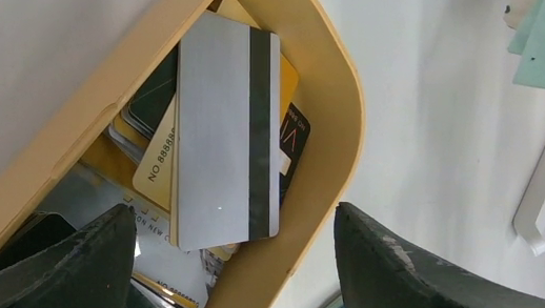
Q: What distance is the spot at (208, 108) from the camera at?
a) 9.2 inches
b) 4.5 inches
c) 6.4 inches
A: c
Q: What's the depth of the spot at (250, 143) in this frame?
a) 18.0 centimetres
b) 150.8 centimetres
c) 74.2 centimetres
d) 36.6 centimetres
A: a
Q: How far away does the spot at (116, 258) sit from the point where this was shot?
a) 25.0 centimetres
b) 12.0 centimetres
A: b
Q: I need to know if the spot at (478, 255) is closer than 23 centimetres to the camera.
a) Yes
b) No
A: b
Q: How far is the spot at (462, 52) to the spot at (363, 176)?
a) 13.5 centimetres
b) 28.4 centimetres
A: a
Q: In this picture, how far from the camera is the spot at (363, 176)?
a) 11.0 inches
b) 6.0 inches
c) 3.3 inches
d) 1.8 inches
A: a
